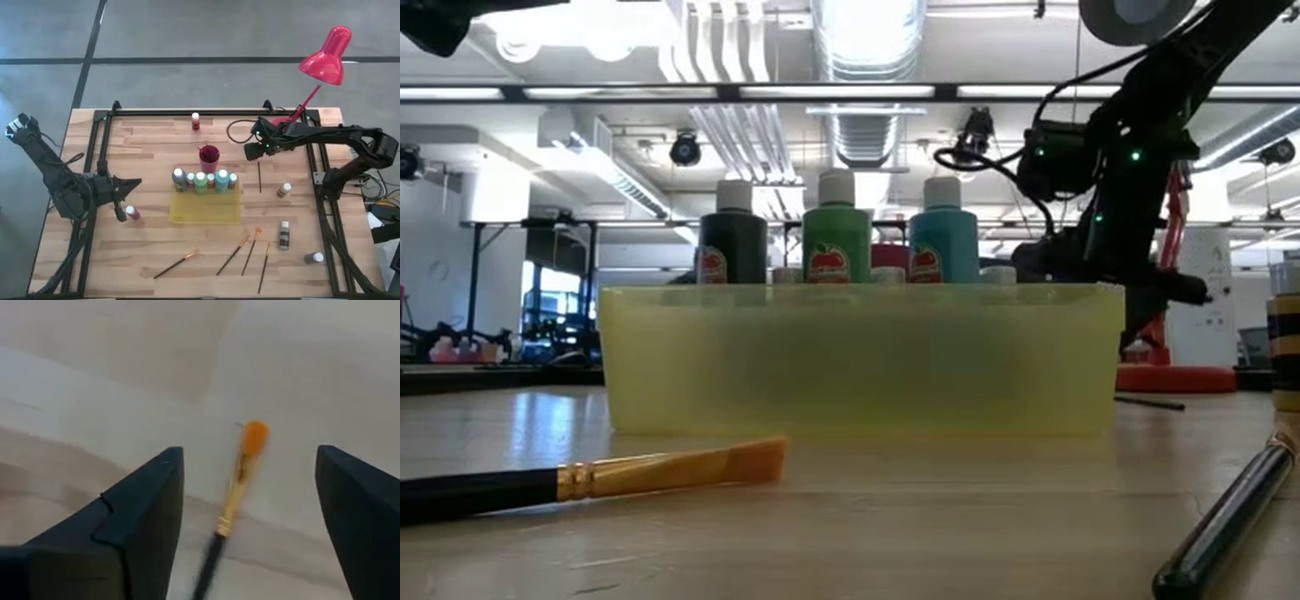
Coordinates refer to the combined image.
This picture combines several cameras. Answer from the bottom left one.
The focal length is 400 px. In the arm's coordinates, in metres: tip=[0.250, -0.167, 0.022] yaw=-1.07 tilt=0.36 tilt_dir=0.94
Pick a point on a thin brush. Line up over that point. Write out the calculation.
Thin brush: at (230, 502)
Spot straight below the gripper: (264, 448)
Offset right in the image ≈ -0.012 m
Offset up in the image ≈ -0.020 m
Image right, in the arm's axes = (cos(yaw), sin(yaw)) = (cos(-1.07), sin(-1.07)) = (0.480, -0.877)
Image up, in the arm's axes = (-sin(yaw), cos(yaw)) = (0.877, 0.480)
Move = offset right × image right + offset up × image up = -0.012 × (0.480, -0.877) + (-0.020) × (0.877, 0.480) = (-0.023, 0.001) m
New position = tip + move = (0.250, -0.167) + (-0.023, 0.001) = (0.227, -0.166) m
Length of the move = √((-0.023)² + 0.001²) = 0.023 m
Lined up before the move (within 0.02 m)? 0.023 ≥ 0.02, so no
